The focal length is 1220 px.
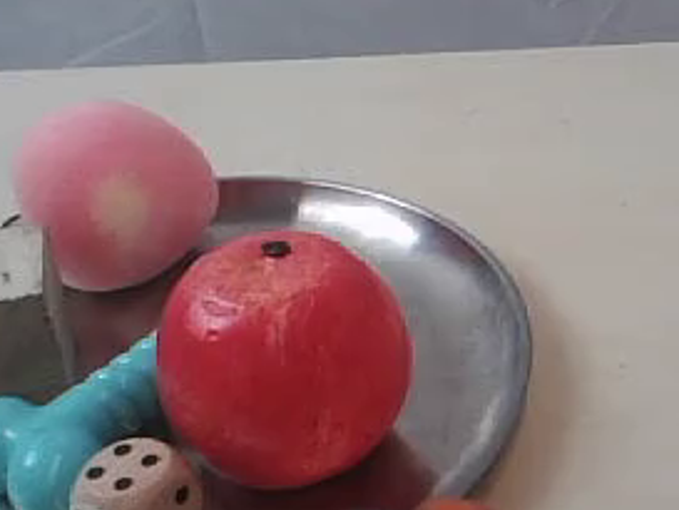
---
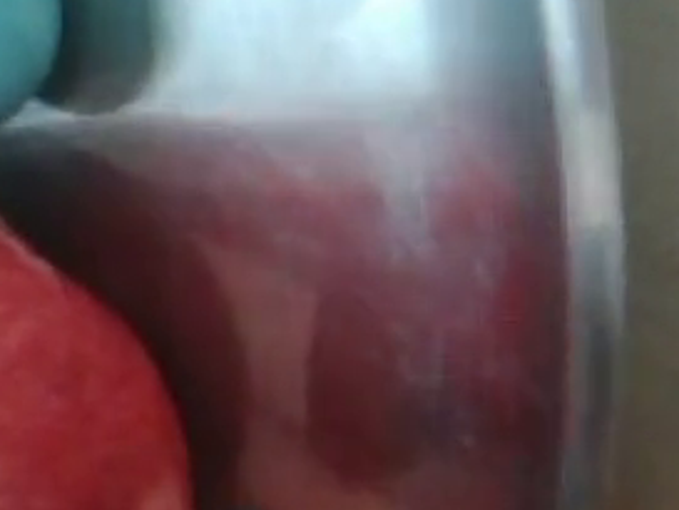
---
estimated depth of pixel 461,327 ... 0.11 m.
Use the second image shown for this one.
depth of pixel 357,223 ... 0.12 m.
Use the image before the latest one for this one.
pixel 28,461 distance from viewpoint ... 0.38 m.
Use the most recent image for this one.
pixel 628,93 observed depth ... 0.12 m.
